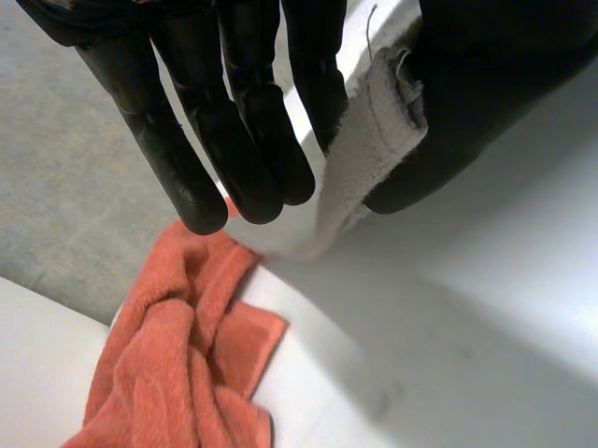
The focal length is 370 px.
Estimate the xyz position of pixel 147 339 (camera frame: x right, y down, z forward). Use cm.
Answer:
(-11.8, 8.7, 28.2)

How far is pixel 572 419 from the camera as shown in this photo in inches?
5.45

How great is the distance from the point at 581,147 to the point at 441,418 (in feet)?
0.537

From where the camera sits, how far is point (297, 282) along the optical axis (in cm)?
31.0

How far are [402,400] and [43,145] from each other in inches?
25.19

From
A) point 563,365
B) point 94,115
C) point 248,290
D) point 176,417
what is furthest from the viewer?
point 94,115

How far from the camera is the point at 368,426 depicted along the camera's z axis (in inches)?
7.56

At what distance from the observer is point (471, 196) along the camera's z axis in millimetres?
232

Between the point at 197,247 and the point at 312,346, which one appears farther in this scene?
the point at 197,247

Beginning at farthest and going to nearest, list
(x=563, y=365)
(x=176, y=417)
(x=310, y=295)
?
(x=310, y=295)
(x=176, y=417)
(x=563, y=365)

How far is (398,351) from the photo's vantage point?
20.6cm

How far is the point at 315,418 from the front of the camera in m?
0.219

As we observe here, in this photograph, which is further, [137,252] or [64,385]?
[137,252]

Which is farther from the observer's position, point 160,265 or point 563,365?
point 160,265

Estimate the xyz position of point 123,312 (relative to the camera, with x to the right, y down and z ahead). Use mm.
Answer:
(-168, 81, 348)

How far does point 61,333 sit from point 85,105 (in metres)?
0.362

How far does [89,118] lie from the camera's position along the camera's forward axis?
1.946 ft

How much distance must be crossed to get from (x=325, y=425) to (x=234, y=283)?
6.69 inches

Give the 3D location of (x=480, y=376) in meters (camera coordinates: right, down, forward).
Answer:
(0.084, 0.069, 0.169)

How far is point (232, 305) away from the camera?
0.352m

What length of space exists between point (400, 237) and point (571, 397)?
0.132m

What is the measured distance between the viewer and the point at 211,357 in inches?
12.60

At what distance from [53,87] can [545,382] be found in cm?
69.5
